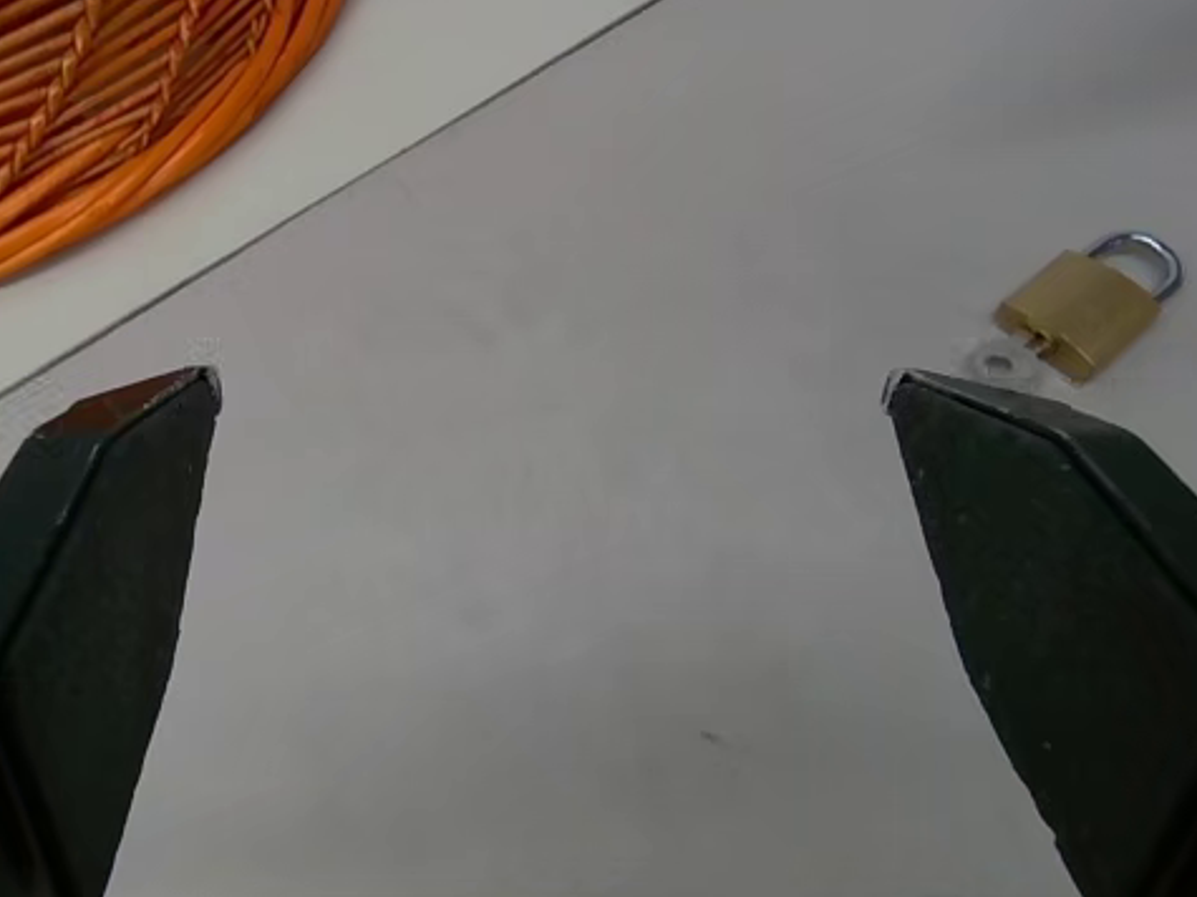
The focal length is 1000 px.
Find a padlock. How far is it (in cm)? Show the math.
Position in the image: (1082, 308)
Opposite edges: (1057, 257), (1133, 341)
Size in pixels = sqrt((1133 - 1057)^2 + (341 - 257)^2) = 113 px
Real size ≈ 2.4 cm
Depth = focal length * real size / size in pixels = 1000 * 2.4 / 113 = 21.2 cm
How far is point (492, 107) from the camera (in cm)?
29.2
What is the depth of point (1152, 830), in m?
0.065
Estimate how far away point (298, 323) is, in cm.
25.6
